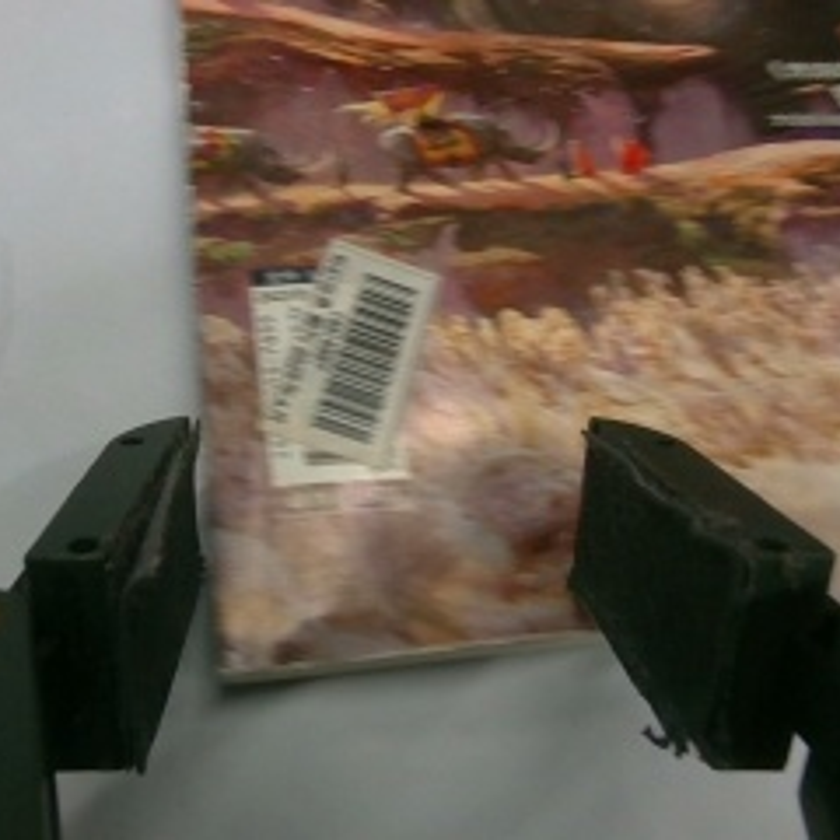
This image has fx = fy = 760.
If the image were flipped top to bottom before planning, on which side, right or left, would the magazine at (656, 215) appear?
right
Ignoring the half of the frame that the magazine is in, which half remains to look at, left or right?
left
